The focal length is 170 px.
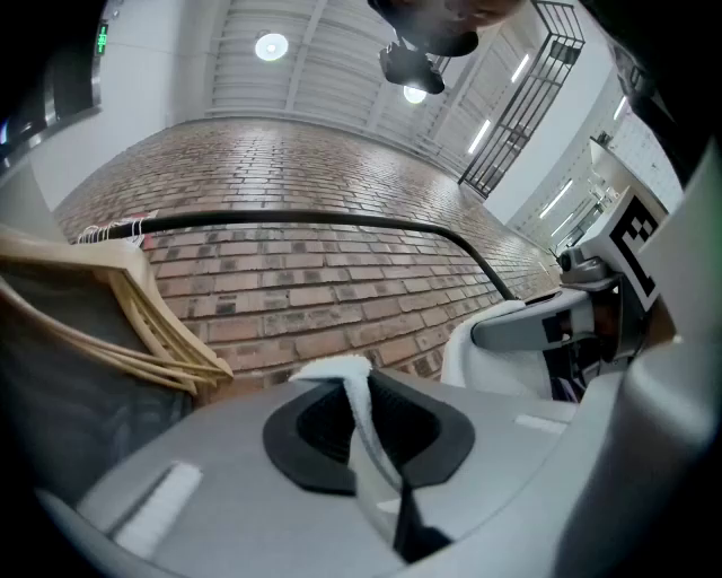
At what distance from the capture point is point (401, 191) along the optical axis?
46.84 inches

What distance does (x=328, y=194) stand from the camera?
2.534 ft

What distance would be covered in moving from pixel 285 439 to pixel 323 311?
366 mm

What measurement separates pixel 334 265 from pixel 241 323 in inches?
11.52

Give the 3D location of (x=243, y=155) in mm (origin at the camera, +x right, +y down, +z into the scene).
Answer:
(-779, -873, 815)

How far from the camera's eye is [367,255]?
22.82 inches

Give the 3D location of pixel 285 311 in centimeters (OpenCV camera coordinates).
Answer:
(-17.5, 5.4, 37.5)

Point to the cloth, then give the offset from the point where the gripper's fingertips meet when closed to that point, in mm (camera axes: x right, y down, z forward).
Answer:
(358, 411), offset (-10, 25, -16)

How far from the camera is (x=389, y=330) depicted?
1.432ft

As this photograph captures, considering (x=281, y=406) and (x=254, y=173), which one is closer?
(x=281, y=406)

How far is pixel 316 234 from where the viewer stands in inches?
22.25

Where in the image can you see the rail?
[293,220]

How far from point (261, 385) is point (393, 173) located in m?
1.848

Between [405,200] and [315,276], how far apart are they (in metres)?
0.968

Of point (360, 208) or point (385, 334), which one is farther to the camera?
point (360, 208)

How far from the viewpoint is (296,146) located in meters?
1.175

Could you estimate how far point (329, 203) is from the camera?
725mm

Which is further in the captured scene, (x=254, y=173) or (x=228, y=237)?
(x=254, y=173)

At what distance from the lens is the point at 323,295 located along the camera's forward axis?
0.432m
